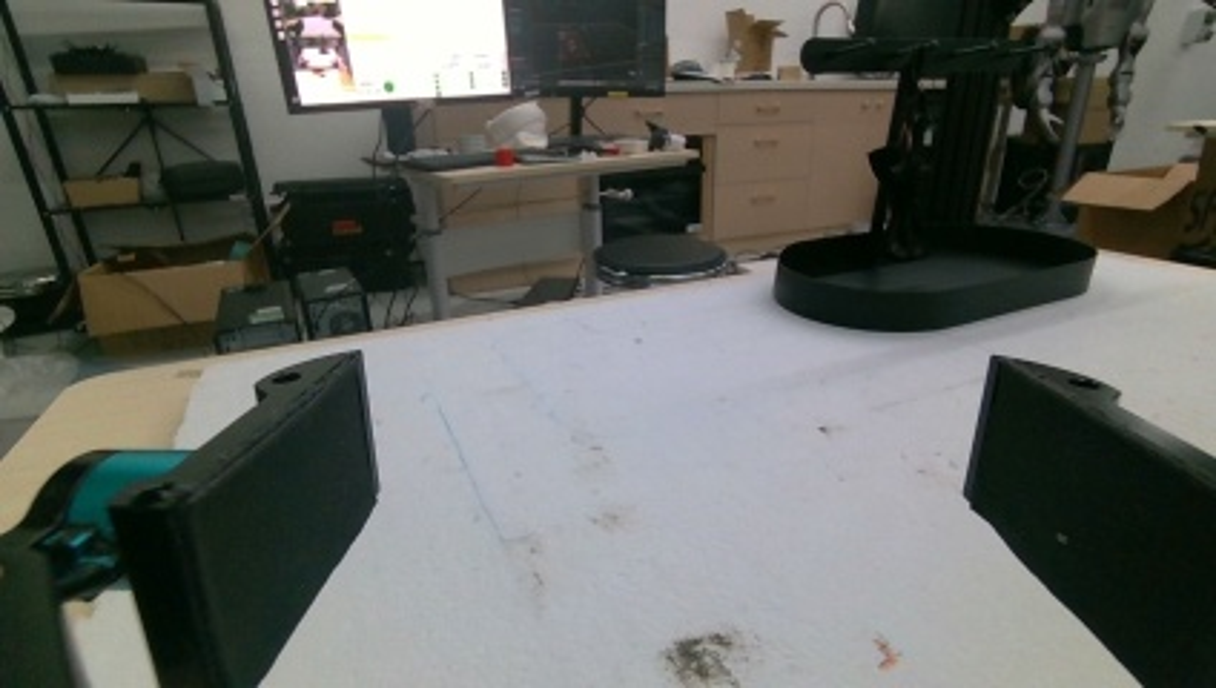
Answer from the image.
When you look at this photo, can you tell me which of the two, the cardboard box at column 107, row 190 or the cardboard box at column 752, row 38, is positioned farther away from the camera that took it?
The cardboard box at column 752, row 38 is deeper.
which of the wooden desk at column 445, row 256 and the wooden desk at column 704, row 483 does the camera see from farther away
I think the wooden desk at column 445, row 256.
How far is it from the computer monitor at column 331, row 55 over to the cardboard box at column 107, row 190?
They're about 149 cm apart.
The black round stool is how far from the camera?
142 cm from the camera.
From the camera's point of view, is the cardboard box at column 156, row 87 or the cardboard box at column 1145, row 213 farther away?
It's the cardboard box at column 156, row 87.
